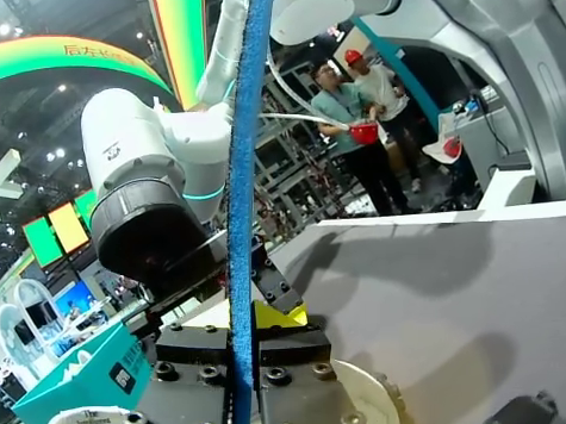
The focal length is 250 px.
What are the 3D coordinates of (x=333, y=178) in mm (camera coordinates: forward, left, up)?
(2711, -550, 368)

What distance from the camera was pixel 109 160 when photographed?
0.184 m

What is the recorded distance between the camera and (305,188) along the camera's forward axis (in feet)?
8.502

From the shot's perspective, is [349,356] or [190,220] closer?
[190,220]

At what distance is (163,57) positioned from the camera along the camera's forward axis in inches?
156.32

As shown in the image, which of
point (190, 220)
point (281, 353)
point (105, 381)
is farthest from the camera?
point (105, 381)

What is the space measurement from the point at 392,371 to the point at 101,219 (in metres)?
0.265

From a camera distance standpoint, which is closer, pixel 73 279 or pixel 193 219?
pixel 193 219

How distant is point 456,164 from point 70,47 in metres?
5.351

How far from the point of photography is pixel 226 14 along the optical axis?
1.072 feet

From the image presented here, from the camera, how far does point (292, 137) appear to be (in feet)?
8.157

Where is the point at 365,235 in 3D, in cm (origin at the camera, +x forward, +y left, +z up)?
(54.5, -18.5, -5.2)

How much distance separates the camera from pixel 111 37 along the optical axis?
3.000 meters

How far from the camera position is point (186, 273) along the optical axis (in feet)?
0.577

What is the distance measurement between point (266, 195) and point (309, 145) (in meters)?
0.732

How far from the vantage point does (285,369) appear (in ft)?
0.218

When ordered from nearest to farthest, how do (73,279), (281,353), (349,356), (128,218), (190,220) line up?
(281,353) → (128,218) → (190,220) → (349,356) → (73,279)

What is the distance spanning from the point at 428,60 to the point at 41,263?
306.99 inches

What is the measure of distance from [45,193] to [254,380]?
7.474m

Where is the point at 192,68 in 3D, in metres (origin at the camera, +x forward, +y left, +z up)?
(4.390, 1.806, 3.001)

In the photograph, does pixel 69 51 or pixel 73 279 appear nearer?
pixel 69 51

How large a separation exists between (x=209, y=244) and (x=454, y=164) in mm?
2190

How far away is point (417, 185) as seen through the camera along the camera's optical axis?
259.1 centimetres
